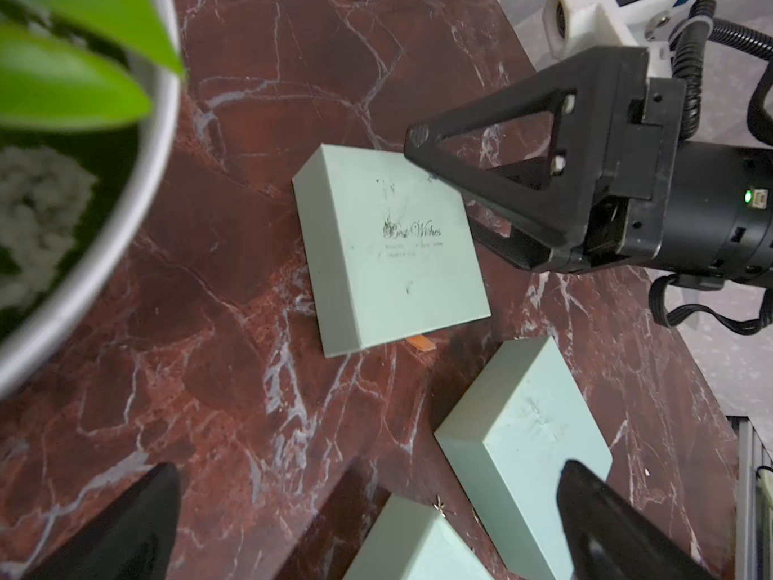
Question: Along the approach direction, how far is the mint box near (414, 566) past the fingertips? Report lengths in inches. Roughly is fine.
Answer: Around 1 in to go.

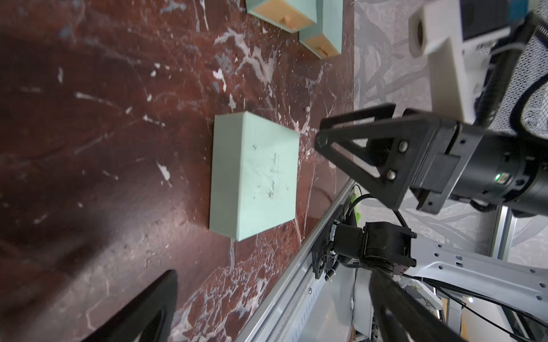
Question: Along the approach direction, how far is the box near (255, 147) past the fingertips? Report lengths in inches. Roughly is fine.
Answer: Around 3 in to go.

